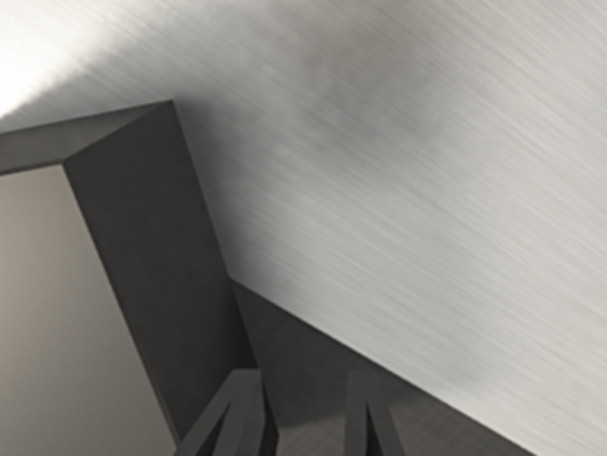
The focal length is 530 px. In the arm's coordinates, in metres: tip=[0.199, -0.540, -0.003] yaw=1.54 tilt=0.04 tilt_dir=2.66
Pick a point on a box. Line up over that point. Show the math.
Box: at (46, 332)
Going straight down, the gripper lands at: (327, 227)
Error right in the picture ≈ -0.048 m
Error up in the picture ≈ 0.004 m
Picture right, in the arm's axes = (cos(yaw), sin(yaw)) = (cos(1.54), sin(1.54)) = (0.031, 1.000)
Picture up, in the arm's axes = (-sin(yaw), cos(yaw)) = (-1.000, 0.031)
Move = error right * picture right + error up * picture up = -0.048 * (0.031, 1.000) + 0.004 * (-1.000, 0.031) = (-0.005, -0.048) m
New position = tip + move = (0.199, -0.540) + (-0.005, -0.048) = (0.194, -0.588) m
Distance to move = sqrt((-0.005)^2 + (-0.048)^2) = 0.048 m
Lined up to begin with (within 0.02 m)? 0.048 >= 0.02, so no
